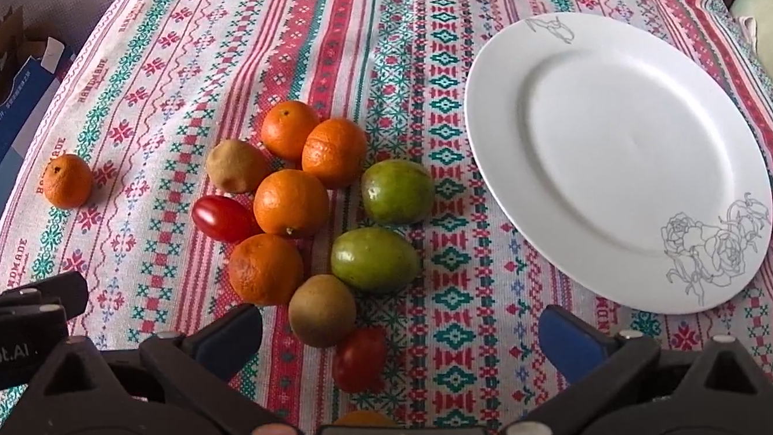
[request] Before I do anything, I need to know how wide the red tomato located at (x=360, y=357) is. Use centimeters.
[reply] approx. 2.0 centimeters
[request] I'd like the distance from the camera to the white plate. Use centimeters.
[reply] approx. 21.7 centimeters
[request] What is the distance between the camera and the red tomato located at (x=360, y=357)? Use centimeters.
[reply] approx. 15.4 centimeters
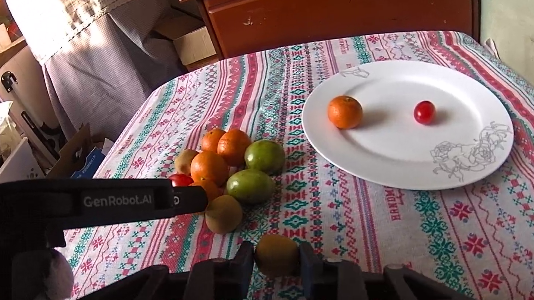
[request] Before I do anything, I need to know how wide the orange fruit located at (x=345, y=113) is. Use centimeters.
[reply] approx. 3.0 centimeters
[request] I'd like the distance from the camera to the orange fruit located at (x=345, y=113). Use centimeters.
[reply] approx. 22.3 centimeters
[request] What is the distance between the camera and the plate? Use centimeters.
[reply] approx. 19.2 centimeters
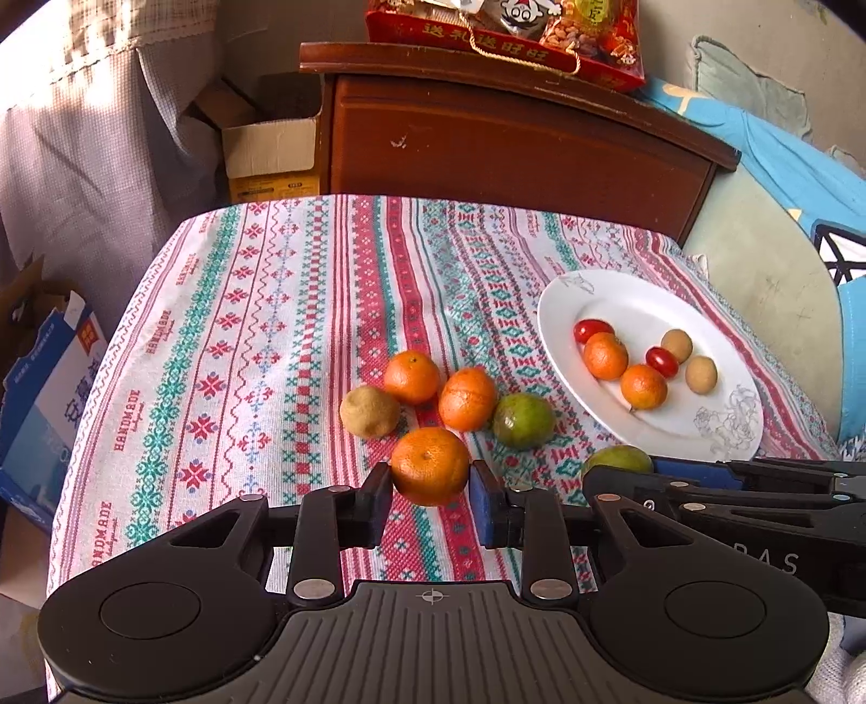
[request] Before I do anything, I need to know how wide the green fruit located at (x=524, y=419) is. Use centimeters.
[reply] approx. 3.1 centimeters
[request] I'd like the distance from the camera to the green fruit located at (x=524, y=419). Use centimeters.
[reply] approx. 19.5 centimeters
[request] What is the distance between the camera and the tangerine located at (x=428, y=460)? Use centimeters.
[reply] approx. 14.3 centimeters
